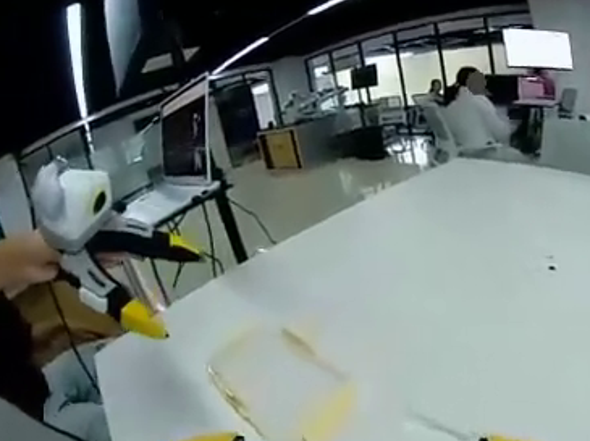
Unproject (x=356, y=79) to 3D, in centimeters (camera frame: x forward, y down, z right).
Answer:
(462.9, -207.6, 80.4)

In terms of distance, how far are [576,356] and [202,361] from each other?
45.5 cm

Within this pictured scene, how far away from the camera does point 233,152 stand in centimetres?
603.4

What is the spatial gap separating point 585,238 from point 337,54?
19.329 feet

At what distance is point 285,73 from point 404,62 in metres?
2.075

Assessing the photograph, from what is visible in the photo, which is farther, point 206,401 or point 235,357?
point 235,357

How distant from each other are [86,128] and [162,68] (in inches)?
65.54

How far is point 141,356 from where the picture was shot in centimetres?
46.7

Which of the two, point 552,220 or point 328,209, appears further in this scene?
point 328,209

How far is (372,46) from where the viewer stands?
5229mm

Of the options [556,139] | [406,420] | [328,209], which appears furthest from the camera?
[328,209]

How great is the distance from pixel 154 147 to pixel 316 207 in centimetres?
378.9

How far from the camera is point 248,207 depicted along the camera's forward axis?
395.6 cm

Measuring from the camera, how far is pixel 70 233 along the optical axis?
0.278m

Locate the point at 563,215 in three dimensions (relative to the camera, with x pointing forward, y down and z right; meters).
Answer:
(0.531, -0.032, 0.529)

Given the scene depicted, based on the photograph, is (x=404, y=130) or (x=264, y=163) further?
(x=264, y=163)

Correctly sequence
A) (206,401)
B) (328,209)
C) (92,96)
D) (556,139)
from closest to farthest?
(206,401)
(556,139)
(328,209)
(92,96)

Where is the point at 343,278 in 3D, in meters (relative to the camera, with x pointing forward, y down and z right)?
(0.523, 0.091, 0.075)

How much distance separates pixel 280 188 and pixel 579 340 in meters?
4.271

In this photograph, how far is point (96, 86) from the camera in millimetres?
4586

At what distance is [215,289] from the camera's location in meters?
0.602

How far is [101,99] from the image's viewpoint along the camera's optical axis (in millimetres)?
4931

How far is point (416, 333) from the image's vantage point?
0.360 m
